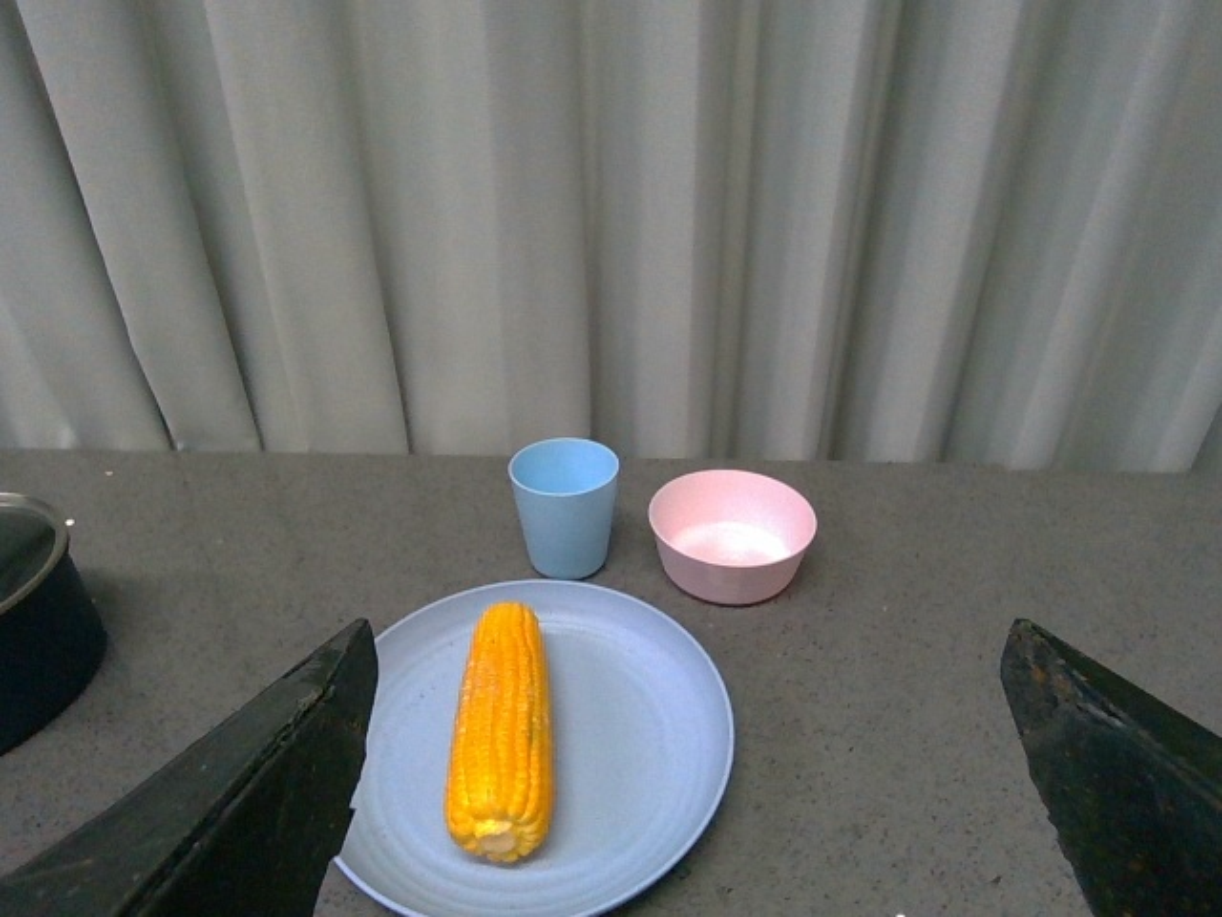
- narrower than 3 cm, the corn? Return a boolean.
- false
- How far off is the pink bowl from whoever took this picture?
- Roughly 59.3 cm from the viewpoint.
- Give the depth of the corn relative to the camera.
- I'd say 34.9 cm.
